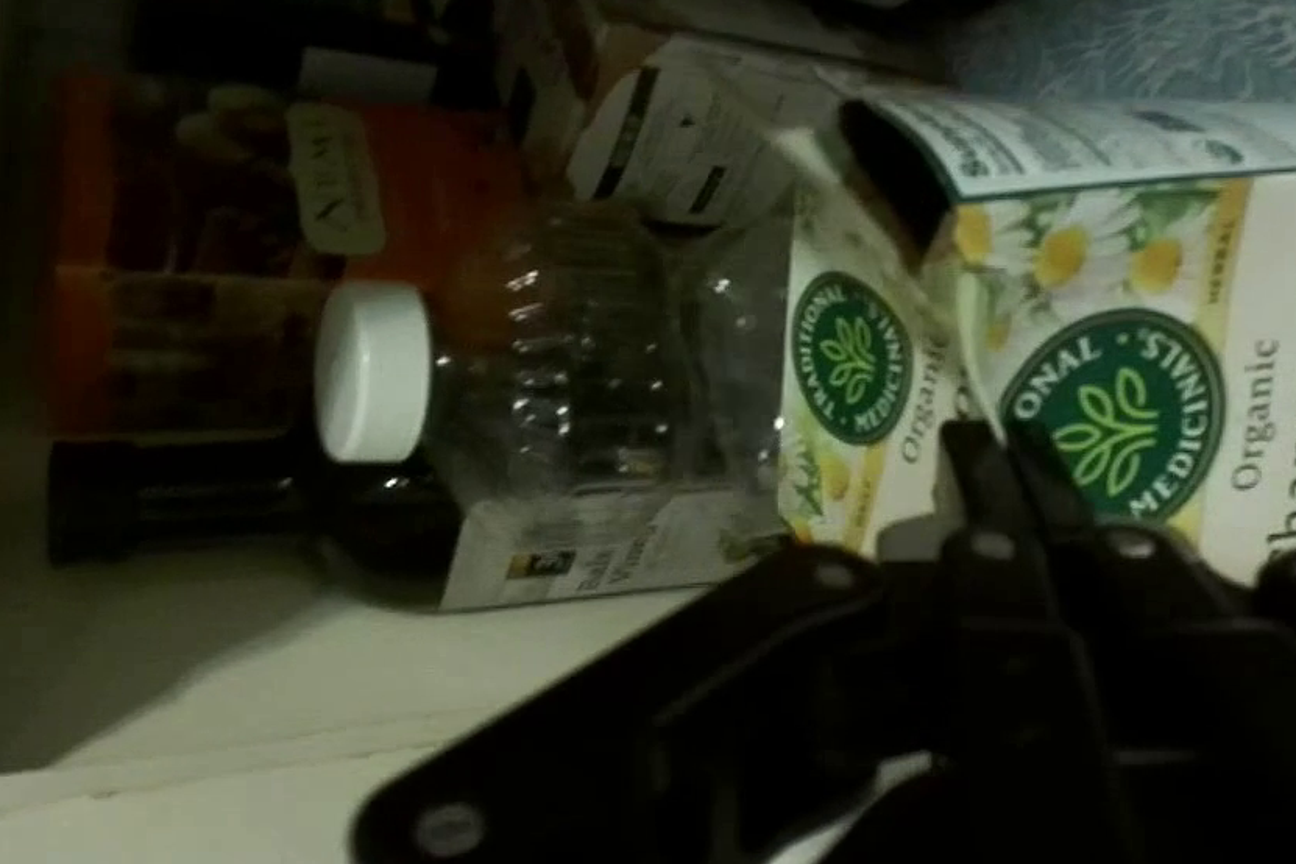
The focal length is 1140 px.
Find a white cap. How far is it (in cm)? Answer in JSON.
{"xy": [375, 373], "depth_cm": 24.1}
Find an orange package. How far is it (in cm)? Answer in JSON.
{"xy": [272, 240], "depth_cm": 31.5}
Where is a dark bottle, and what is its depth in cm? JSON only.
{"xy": [194, 496], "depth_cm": 28.9}
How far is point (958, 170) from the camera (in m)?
0.16
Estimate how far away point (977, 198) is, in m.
0.15
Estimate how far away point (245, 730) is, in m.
0.28
